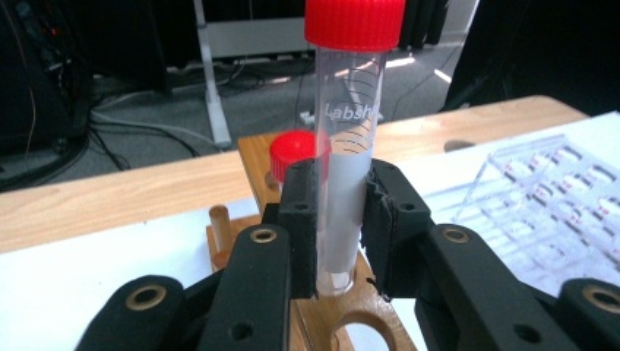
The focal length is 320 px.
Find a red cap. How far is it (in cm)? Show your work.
Pixel: (350, 25)
Edges: (306, 26), (399, 26)
Size in the image = 399 - 306 = 93 px
True size ~ 1.9 cm
Distance = focal length * true size / size in the image = 320 * 1.9 / 93 = 6.5 cm
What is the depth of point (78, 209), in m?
0.28
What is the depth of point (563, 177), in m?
0.21
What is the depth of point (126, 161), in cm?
127.2
